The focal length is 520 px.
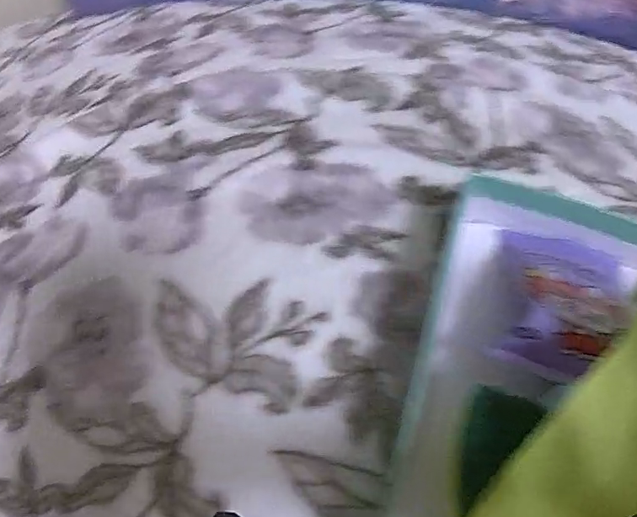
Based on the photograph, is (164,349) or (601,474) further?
(164,349)

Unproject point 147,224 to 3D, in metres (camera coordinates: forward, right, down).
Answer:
(0.262, -0.090, -0.021)

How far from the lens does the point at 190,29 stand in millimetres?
396

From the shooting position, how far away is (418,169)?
27.5 centimetres

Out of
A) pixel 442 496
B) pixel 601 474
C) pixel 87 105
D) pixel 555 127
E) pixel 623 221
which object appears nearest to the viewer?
pixel 601 474

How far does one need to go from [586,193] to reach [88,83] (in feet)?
1.172

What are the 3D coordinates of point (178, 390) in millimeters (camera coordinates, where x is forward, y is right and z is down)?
(204, -59, 51)

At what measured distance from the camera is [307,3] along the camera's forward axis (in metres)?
0.411

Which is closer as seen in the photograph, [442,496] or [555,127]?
[442,496]

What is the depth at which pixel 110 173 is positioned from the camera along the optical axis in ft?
0.949

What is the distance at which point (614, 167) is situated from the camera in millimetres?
280

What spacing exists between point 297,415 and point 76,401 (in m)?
0.100

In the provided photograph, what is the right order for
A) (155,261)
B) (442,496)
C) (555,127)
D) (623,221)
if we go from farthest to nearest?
1. (555,127)
2. (155,261)
3. (623,221)
4. (442,496)

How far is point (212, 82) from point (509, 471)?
11.31 inches

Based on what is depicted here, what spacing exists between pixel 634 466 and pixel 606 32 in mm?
409

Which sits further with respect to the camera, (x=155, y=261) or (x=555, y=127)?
(x=555, y=127)

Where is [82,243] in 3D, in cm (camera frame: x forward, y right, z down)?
(25.8, -12.6, -1.4)

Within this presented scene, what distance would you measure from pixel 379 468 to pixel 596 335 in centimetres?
9.5

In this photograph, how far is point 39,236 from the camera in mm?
265

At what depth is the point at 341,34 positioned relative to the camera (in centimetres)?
37.2

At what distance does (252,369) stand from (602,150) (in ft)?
0.811

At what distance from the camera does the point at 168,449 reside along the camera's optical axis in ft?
0.622

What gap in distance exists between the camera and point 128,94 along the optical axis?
33.9cm
